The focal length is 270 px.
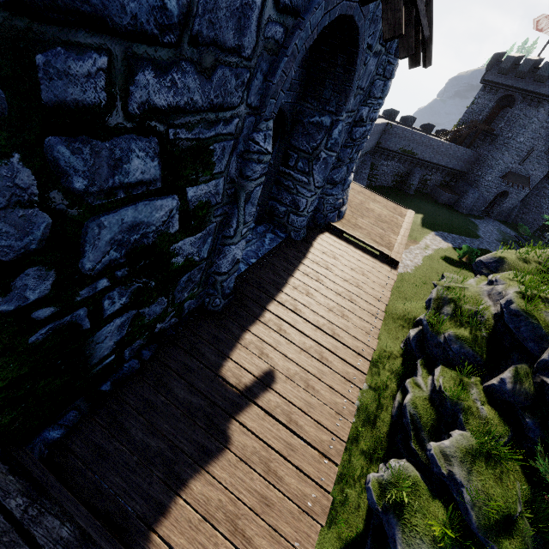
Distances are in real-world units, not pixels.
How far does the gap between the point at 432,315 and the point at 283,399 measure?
10.8m

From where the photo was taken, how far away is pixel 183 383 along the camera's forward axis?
11.9 feet

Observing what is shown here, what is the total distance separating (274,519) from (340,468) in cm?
746

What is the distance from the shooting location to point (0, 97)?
4.16 feet

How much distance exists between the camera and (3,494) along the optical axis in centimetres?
236

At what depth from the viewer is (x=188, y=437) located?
125 inches

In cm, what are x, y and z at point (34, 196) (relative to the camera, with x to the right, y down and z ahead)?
(-140, -45, 161)

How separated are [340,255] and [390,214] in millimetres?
4512

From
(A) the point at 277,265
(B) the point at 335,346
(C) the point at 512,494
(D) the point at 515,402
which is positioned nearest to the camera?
(B) the point at 335,346

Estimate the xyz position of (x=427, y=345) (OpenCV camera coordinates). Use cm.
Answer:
(631, 292, 1131)

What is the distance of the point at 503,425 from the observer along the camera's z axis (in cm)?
820

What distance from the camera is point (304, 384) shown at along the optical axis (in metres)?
4.16

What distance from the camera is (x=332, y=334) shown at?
512cm

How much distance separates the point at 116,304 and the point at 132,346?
3.11 ft

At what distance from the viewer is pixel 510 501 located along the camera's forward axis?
677 cm

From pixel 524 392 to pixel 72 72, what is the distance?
12.2 m

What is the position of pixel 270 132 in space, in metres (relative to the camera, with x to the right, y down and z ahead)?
(-0.05, -1.71, 3.30)

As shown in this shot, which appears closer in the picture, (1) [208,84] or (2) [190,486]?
(1) [208,84]

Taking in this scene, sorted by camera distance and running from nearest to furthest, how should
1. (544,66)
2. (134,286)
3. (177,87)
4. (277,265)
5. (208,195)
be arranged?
(177,87) → (134,286) → (208,195) → (277,265) → (544,66)

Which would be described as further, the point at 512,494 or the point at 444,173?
the point at 444,173

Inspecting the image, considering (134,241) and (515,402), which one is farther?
(515,402)

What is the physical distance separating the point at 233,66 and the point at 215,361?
351 cm

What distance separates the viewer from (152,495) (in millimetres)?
2723
